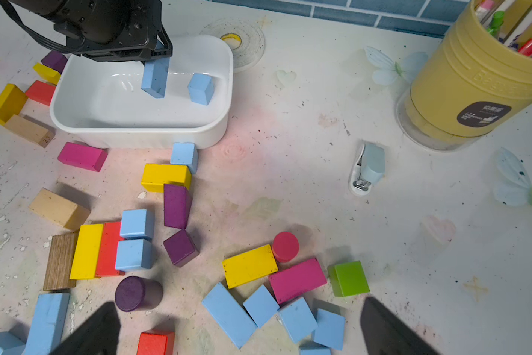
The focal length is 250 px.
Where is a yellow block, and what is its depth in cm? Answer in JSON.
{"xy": [251, 265], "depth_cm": 29.6}
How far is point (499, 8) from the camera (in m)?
0.27
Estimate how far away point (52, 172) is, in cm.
37.5
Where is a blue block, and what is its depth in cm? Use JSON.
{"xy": [221, 304], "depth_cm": 27.9}
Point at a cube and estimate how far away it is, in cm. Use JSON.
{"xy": [348, 281], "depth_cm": 27.2}
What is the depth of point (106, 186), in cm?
36.3
